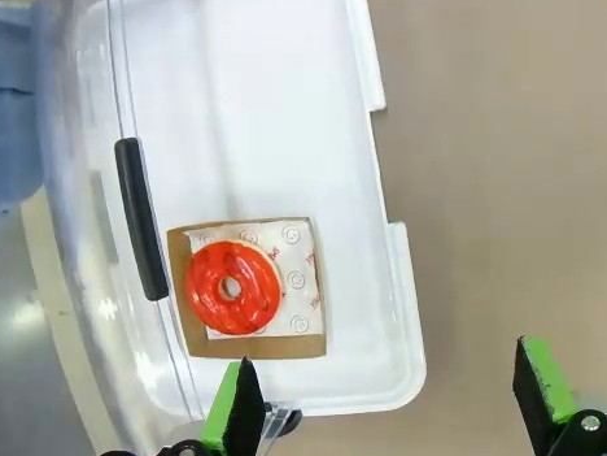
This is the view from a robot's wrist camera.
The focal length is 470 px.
How far away from the viewer does the spot at (223, 35) sit?
A. 70.0 cm
B. 116.7 cm
C. 42.0 cm
C
What is the direct line distance between the spot at (223, 35) and the spot at (341, 112)?
A. 7.7 cm
B. 13.7 cm
B
How far is the spot at (507, 385) away from the spot at (589, 363)?
A. 9.0 cm
B. 5.0 cm
A
Estimate the camera's range to the spot at (341, 112).
A. 22.8 cm
B. 74.0 cm
C. 133.3 cm
D. 41.1 cm
D
quick q: the spot at (507, 385) under 28 cm from the cam?
A. No
B. Yes
A
In terms of depth, which comes first from the camera: the spot at (589, 363) or the spot at (84, 1)?
A. the spot at (589, 363)
B. the spot at (84, 1)
B
how far away is the spot at (480, 316) from the camera in this shot
A. 27.0 cm
B. 42.0 cm
B
